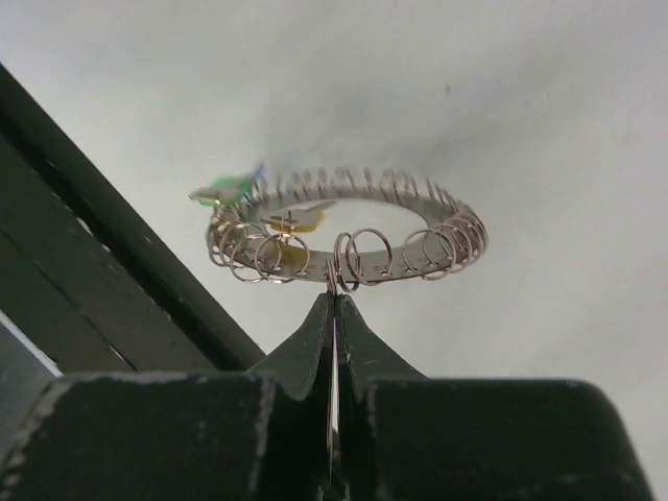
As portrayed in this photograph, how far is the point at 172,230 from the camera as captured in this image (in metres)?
0.34

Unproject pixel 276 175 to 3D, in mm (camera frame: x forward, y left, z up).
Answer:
(318, 49, 60)

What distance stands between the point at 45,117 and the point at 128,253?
126 mm

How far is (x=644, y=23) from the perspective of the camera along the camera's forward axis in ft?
0.90

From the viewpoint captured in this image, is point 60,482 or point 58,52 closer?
point 60,482

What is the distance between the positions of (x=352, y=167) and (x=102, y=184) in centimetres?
20.8

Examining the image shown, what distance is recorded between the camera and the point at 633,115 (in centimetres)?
28.8

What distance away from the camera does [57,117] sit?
1.064 ft

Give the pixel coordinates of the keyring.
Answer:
[409, 199]

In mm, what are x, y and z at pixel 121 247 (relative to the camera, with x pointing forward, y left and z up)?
(346, 185, 5)

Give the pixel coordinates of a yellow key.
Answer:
[294,252]

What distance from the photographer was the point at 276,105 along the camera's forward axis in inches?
12.08

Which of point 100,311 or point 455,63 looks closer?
point 455,63

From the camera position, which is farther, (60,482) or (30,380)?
(30,380)

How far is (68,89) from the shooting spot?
318 mm

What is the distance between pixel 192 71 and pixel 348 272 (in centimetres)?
23.4

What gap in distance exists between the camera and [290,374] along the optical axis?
7.6cm

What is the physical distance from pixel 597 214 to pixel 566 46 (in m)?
0.12

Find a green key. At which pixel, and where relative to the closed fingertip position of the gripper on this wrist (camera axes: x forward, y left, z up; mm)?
(227, 190), offset (168, 86, 66)

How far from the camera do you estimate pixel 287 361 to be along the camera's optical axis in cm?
8.4
